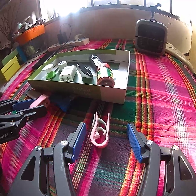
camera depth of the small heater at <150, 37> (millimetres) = 228
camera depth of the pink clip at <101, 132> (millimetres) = 120
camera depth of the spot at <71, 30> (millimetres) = 457
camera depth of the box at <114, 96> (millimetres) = 142
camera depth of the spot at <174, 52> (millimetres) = 274
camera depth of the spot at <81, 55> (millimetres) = 260
